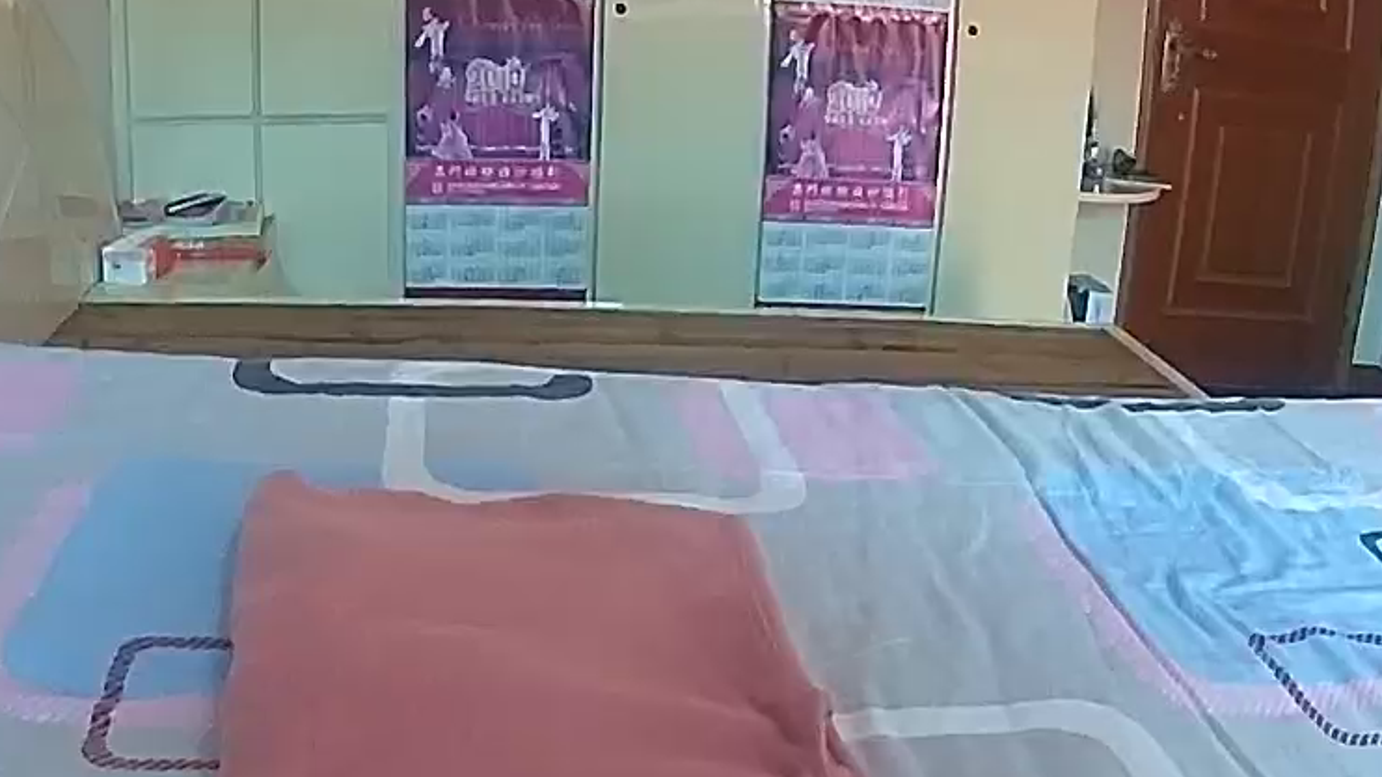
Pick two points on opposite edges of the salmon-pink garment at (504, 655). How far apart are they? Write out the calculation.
True size ≈ 24.8 cm
Opposite edges: (225, 669), (792, 641)
Size in the image = √((792 - 225)² + (669 - 641)²) = 568 px
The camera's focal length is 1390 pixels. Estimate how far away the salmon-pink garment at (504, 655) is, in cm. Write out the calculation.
Distance from the camera = focal length × true size / size in the image = 1390 × 24.8 / 568 = 60.7 cm
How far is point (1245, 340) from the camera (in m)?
3.359
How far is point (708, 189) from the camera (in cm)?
278.9
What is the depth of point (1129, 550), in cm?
73.0
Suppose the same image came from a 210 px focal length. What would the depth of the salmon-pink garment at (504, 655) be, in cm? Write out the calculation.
Distance from the camera = focal length × true size / size in the image = 210 × 24.8 / 568 = 9.2 cm
